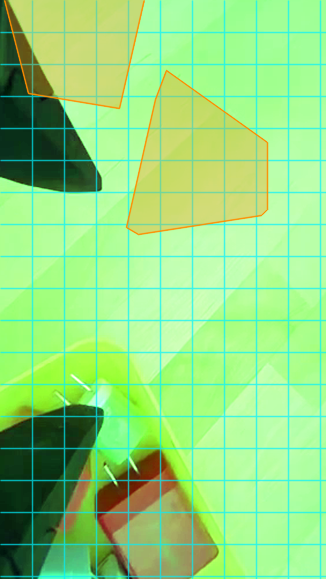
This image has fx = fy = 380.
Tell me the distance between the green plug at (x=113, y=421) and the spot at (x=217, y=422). Approximately 7.5 centimeters.
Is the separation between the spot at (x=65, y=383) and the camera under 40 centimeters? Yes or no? Yes.
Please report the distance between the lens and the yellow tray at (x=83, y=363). Approximately 22.4 centimeters.
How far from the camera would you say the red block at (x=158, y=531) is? Approximately 20.0 centimeters.
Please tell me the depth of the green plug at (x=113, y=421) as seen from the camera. Approximately 19.7 centimeters.
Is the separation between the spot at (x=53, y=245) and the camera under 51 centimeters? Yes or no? Yes.
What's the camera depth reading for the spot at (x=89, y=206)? Approximately 22.9 centimeters.
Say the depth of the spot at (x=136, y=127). Approximately 23.8 centimeters.
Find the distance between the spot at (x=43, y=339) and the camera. Approximately 22.0 centimeters.
